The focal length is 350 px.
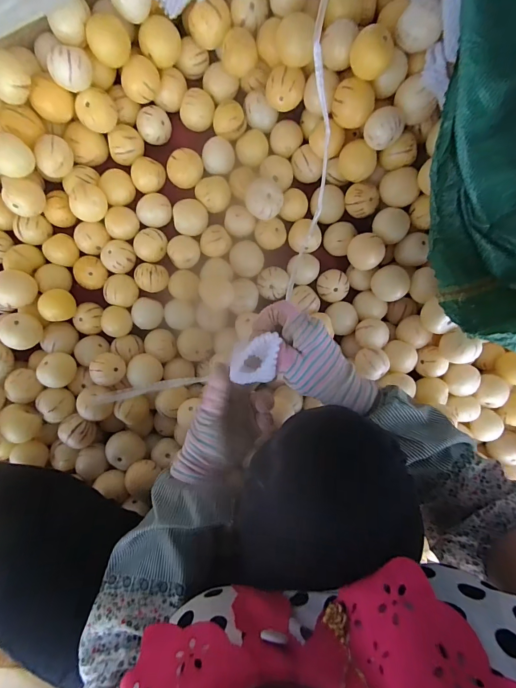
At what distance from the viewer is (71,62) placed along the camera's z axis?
0.40m

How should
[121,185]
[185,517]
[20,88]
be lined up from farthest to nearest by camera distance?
[121,185]
[20,88]
[185,517]

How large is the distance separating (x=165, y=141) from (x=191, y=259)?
174 millimetres

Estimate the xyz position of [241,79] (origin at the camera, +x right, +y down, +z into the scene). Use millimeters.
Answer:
(-24, -377, 491)

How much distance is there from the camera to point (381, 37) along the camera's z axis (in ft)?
1.25

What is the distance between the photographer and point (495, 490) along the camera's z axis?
0.32 m

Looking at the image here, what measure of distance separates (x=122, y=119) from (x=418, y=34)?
386mm

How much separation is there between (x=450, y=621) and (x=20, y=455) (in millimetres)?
526

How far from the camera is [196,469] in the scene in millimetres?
348

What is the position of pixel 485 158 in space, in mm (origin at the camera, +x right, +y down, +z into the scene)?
(261, -213, 401)

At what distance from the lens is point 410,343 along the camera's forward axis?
1.688 feet

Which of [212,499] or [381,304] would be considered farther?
[381,304]

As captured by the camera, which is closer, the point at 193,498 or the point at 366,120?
the point at 193,498

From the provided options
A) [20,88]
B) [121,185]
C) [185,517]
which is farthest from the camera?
[121,185]

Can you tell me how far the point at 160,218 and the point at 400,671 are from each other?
529 mm

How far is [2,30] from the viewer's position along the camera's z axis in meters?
0.29

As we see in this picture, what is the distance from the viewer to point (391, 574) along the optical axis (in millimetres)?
197

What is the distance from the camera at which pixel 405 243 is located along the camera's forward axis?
0.50 m

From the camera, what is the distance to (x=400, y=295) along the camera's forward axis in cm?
50.2

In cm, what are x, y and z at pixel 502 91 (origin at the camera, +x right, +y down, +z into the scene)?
(25.8, -26.6, 36.8)

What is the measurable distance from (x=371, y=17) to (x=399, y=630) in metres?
0.63

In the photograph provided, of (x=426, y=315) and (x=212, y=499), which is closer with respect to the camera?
(x=212, y=499)

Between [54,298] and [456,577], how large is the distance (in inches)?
21.27
